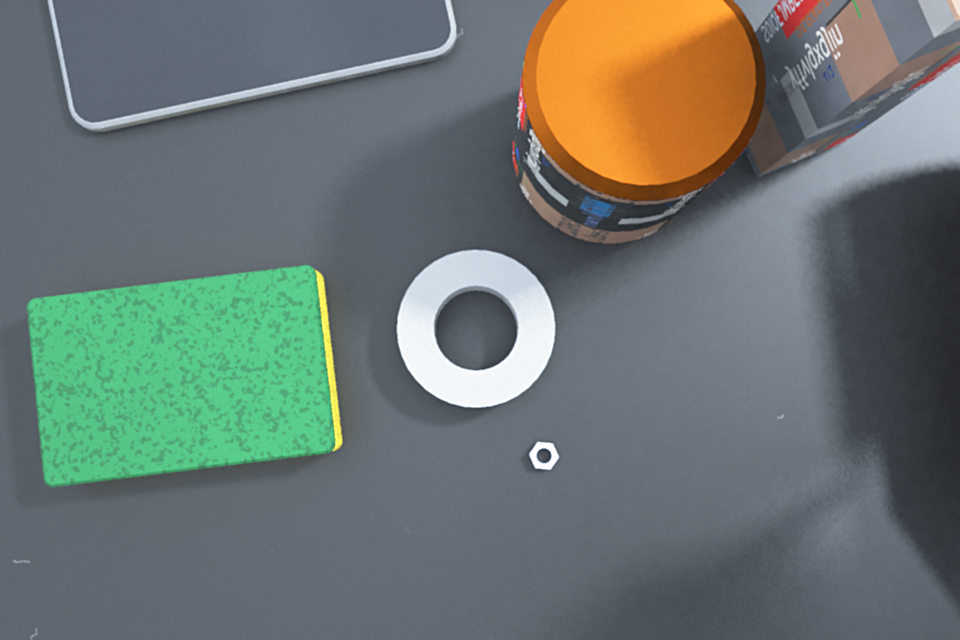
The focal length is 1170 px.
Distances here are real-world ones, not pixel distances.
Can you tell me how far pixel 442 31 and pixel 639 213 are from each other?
0.128 metres

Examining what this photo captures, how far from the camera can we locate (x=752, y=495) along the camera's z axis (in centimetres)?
45.2

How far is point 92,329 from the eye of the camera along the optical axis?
1.415ft

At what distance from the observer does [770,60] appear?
0.393 metres

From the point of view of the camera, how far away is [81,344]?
16.96 inches

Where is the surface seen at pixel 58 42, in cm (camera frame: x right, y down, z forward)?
(-16.4, -10.8, 45.6)

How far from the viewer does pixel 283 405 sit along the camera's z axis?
42.9 cm

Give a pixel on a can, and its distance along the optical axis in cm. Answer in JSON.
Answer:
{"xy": [633, 111], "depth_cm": 35.0}

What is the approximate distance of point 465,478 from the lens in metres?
0.452

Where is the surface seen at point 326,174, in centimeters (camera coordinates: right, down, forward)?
(-6.0, -5.7, 46.0)

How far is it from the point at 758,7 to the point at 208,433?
270mm

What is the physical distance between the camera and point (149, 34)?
0.455 m

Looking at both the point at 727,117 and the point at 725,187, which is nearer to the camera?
the point at 727,117

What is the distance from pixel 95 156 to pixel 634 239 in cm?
21.4

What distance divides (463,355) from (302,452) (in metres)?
0.073

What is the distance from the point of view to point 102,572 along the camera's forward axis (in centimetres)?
45.0

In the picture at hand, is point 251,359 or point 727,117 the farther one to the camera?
point 251,359

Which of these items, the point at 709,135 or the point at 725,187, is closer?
the point at 709,135
